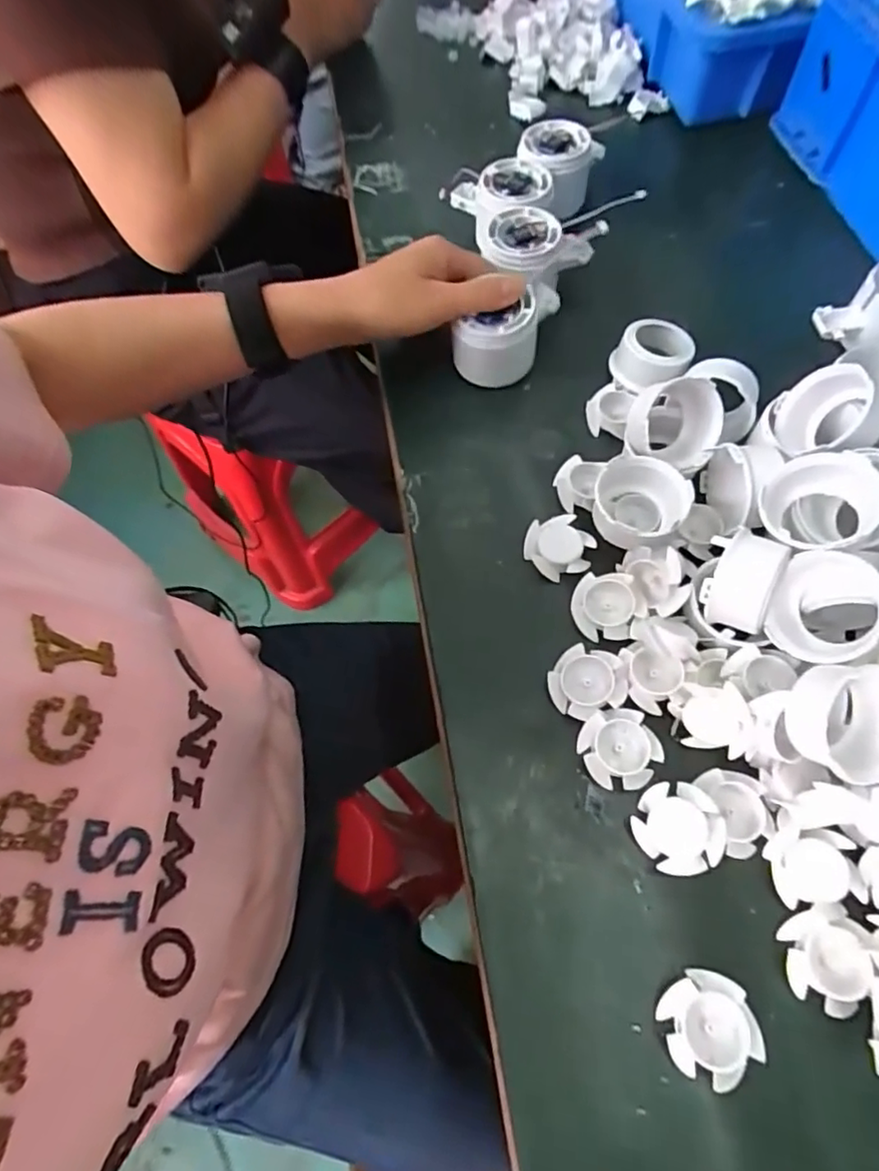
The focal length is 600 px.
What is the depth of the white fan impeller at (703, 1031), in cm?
26.2
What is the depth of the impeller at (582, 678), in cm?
32.9
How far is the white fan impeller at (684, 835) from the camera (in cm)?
29.4
